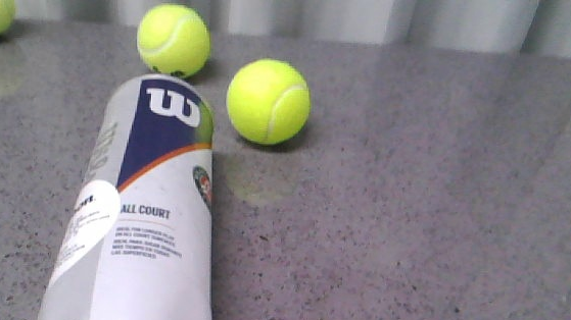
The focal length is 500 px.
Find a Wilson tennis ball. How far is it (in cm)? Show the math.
Pixel: (267, 102)
Edge pixels: (268, 59), (268, 144)
Span in pixels = 144 - 59 = 85 px
Real span ≈ 6.4 cm
Depth = focal length × real span / span in pixels = 500 × 6.4 / 85 = 37.6 cm
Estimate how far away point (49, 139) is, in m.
0.396
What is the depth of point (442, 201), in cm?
38.7
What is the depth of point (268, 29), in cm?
60.8
